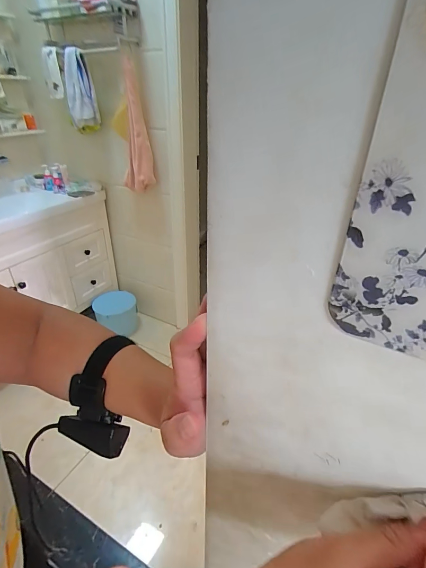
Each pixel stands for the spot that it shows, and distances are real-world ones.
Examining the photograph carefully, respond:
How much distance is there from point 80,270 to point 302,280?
1.771 meters

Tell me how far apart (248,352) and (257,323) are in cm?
2.2

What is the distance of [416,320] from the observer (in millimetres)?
125

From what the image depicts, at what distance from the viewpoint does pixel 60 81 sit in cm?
130.3

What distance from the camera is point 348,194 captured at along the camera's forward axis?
4.61 inches

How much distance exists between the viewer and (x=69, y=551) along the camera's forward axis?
1.040m

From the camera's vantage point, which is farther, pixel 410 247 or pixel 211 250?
pixel 211 250

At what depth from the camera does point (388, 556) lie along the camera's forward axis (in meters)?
0.153

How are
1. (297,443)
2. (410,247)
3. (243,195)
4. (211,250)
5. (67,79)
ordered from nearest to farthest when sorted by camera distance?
(410,247) → (243,195) → (211,250) → (297,443) → (67,79)

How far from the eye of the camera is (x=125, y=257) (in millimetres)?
1860

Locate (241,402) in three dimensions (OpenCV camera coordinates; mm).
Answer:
(18, 77, 204)

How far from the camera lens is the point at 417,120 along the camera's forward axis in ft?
0.317

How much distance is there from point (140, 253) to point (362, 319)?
1.772m

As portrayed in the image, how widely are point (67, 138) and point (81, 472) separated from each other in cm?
155.4

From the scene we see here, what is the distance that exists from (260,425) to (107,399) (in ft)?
0.541

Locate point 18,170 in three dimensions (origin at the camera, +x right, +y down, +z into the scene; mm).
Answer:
(-994, -579, 1619)

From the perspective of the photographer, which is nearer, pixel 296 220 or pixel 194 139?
pixel 296 220

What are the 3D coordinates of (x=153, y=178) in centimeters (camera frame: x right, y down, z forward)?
(-26.2, -46.6, 140.2)

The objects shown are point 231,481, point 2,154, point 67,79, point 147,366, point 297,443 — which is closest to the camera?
point 297,443

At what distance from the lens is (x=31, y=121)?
172.6cm

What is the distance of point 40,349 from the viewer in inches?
11.73

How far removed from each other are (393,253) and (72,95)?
61.77 inches

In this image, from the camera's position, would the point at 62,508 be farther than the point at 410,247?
Yes
